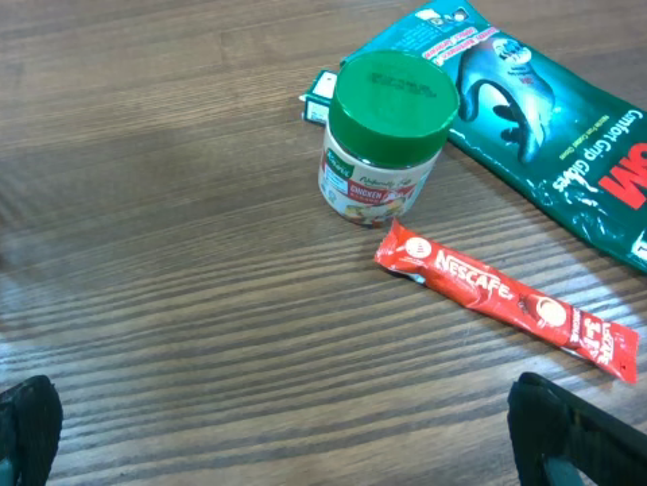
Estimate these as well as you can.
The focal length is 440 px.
<question>what depth is the spot at pixel (407, 388) at
Report lengths in centimetres. Tell me briefly.</question>
<answer>24.2 centimeters or so.</answer>
<question>How much deeper does the spot at pixel (143, 246) sit in the image than the spot at pixel (182, 407) in centimetres? Tell me briefly.</question>
<answer>About 4.2 centimeters further away.</answer>
<question>In this photo, does the spot at pixel (494, 446) lie less than 34 centimeters from the point the shot was taken from?</question>
<answer>yes</answer>
